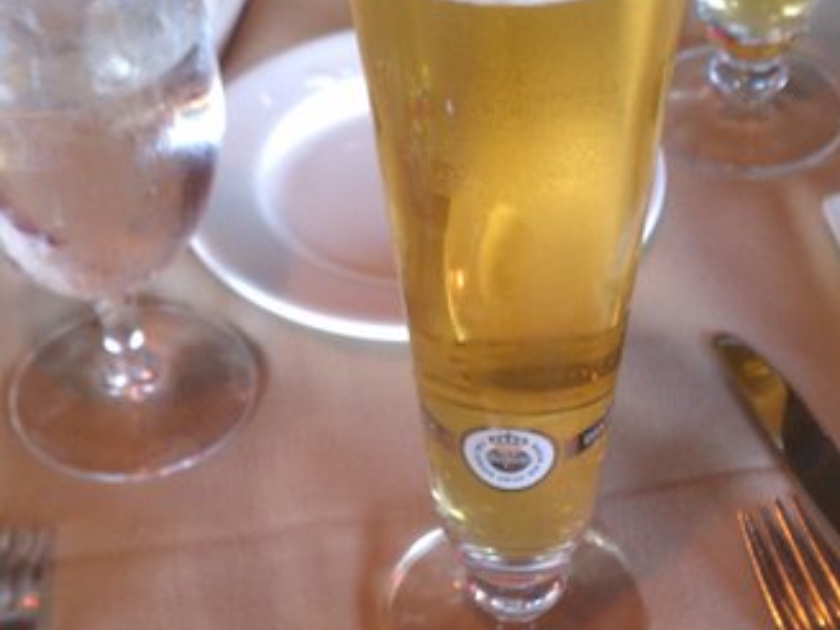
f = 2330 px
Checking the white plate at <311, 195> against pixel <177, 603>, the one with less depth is pixel <177, 603>.
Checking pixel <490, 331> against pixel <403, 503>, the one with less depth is pixel <490, 331>.
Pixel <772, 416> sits 65.1 cm from the camera.
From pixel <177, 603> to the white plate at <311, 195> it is 17.4 cm.
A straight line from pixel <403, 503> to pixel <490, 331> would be 11.7 cm long.
